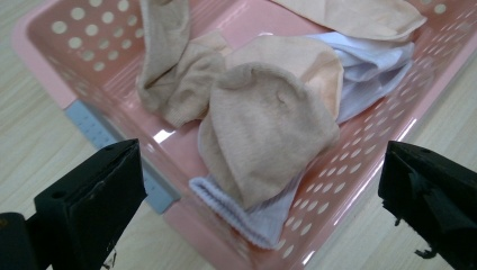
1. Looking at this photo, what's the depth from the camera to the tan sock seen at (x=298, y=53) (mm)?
191 mm
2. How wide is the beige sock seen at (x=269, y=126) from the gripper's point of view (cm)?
9.1 cm
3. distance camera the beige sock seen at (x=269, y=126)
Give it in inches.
6.7 in
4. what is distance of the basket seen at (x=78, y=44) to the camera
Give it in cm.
17.7 cm
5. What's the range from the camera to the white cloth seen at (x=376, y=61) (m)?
0.182 m
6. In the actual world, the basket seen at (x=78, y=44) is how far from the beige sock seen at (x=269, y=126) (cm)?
15.2 cm
